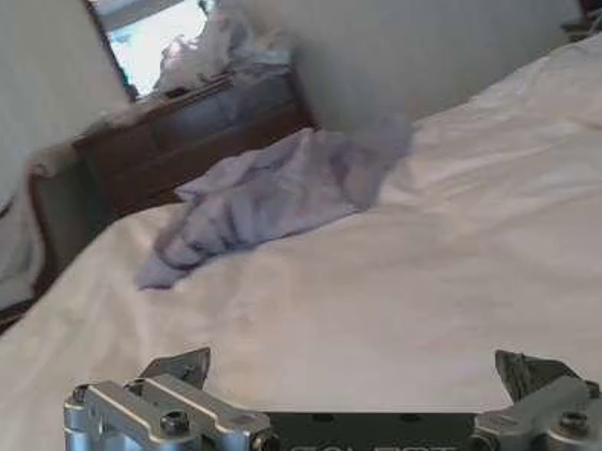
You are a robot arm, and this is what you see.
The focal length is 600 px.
more distant of the point at (233,52) / the point at (576,32): the point at (233,52)
more distant of the point at (483,339) / the point at (95,180): the point at (95,180)
more distant of the point at (416,358) / the point at (163,189): the point at (163,189)
camera range to the point at (468,116): 130 centimeters
